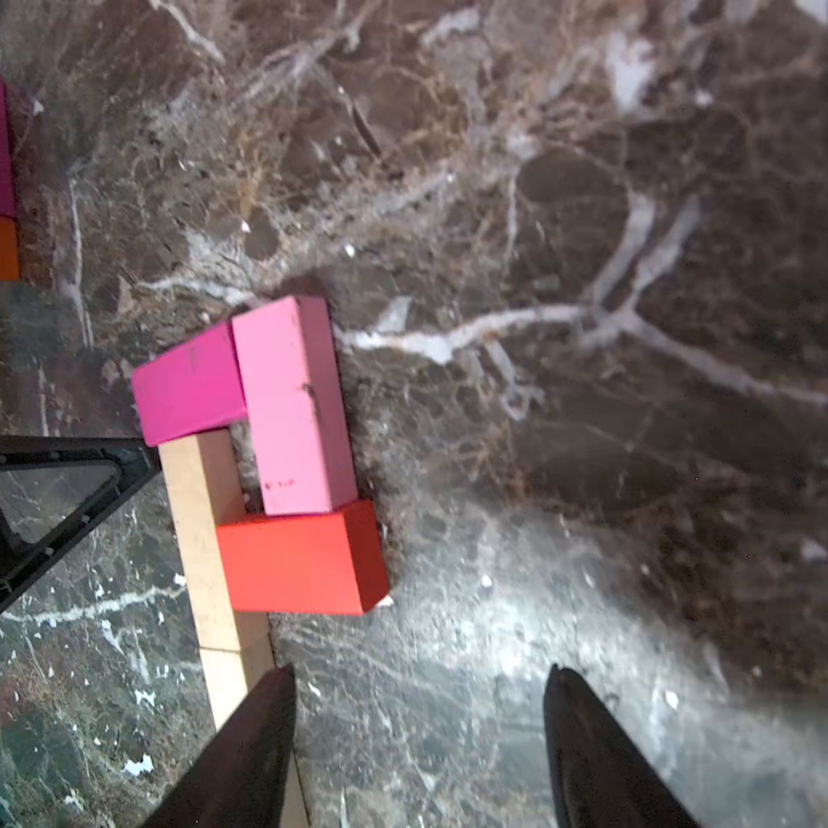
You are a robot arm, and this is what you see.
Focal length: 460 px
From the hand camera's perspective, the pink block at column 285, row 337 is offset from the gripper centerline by 48mm up.
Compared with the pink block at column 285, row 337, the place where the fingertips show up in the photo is lower.
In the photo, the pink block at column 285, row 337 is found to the left of the gripper.
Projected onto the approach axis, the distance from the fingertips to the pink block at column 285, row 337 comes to 71mm.
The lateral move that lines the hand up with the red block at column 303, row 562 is 35mm left.
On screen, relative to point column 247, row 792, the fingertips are higher.
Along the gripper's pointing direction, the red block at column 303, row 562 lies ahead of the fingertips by 49mm.
